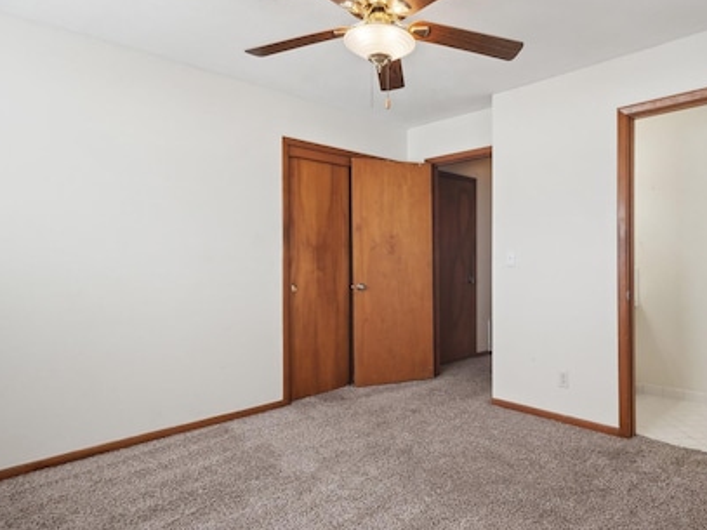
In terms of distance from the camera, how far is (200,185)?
3247 mm

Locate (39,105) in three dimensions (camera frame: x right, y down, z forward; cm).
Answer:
(-167, -88, 273)

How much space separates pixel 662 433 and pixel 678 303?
1.21m

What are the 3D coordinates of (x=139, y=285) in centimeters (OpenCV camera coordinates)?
(-130, 13, 302)

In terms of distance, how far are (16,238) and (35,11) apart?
120 cm

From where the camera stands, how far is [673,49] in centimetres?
232

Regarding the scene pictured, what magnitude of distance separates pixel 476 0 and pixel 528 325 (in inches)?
84.4

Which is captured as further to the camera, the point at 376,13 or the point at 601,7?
the point at 601,7

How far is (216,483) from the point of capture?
94.2 inches

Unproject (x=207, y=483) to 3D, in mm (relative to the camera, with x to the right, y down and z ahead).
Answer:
(-713, 1124, 2400)

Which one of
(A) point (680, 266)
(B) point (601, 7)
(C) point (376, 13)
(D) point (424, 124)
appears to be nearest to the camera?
(C) point (376, 13)

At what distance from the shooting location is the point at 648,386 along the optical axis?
3.38 metres

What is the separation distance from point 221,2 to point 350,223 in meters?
2.07

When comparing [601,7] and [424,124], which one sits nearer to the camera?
[601,7]

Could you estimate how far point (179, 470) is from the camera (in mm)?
2585

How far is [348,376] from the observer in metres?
4.09

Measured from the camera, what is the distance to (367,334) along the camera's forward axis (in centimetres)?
400

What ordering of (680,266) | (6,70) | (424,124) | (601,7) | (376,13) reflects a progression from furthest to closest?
(424,124) > (680,266) > (6,70) > (601,7) > (376,13)

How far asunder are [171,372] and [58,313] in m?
0.72

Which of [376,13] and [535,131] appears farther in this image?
[535,131]

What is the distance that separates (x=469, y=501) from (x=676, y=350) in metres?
2.48

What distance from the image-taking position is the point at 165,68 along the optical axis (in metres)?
3.11

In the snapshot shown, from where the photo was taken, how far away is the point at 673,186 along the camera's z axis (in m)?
3.19
